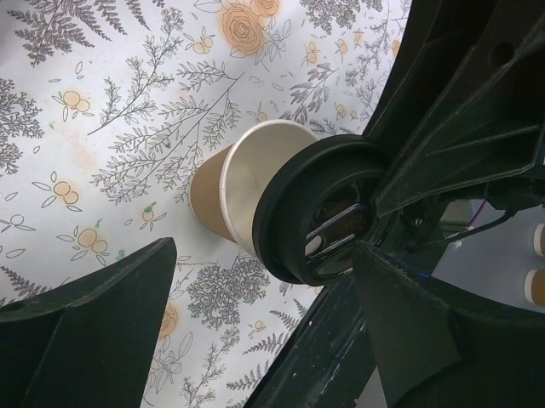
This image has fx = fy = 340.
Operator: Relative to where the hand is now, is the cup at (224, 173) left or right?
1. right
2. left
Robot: 2. left
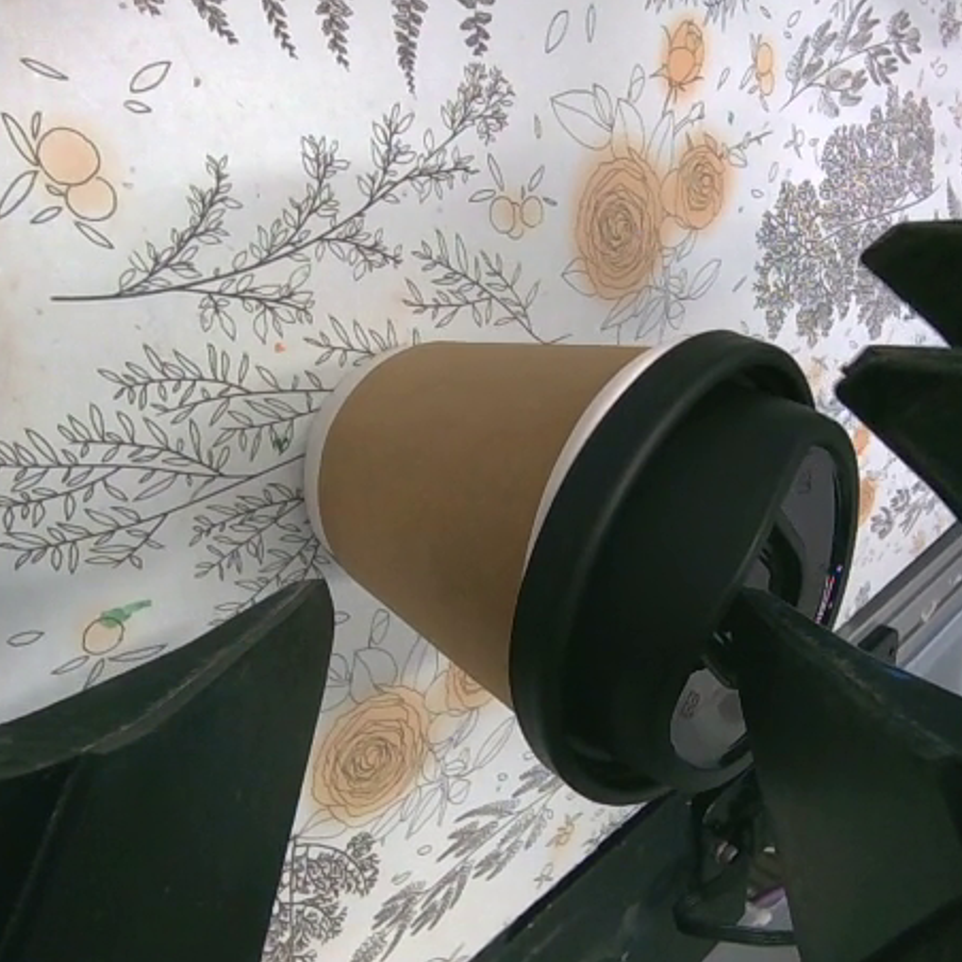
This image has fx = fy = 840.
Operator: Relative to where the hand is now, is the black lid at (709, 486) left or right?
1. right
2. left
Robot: 1. right
